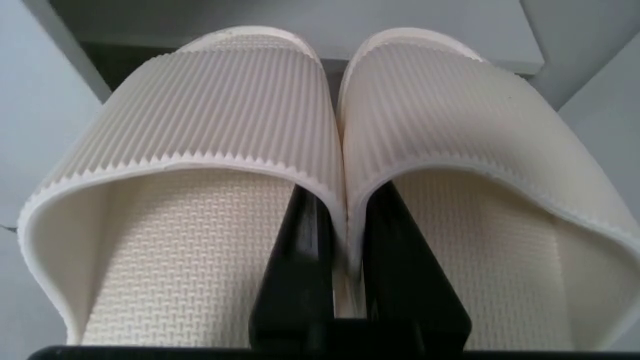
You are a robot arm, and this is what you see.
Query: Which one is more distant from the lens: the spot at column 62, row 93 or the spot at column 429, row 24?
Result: Given the spot at column 62, row 93 and the spot at column 429, row 24, the farther one from the lens is the spot at column 429, row 24.
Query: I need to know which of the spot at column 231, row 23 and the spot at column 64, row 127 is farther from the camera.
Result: Measured from the camera, the farther of the spot at column 231, row 23 and the spot at column 64, row 127 is the spot at column 231, row 23.
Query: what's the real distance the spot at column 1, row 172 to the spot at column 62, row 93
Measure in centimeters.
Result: From the spot at column 1, row 172 to the spot at column 62, row 93 it is 13.1 cm.
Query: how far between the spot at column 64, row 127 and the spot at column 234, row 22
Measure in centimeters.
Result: distance from the spot at column 64, row 127 to the spot at column 234, row 22 is roughly 12.7 cm
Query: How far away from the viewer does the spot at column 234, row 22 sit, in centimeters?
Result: The spot at column 234, row 22 appears at a camera distance of 23.0 cm.
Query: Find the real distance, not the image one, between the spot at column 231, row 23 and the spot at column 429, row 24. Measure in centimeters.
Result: As the crow flies, the spot at column 231, row 23 to the spot at column 429, row 24 is 13.7 cm.
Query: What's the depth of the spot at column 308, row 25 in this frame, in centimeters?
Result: The camera is separated from the spot at column 308, row 25 by 22.0 cm.
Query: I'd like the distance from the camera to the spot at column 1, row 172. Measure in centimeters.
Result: Relative to the camera, the spot at column 1, row 172 sits at a depth of 23.7 cm.
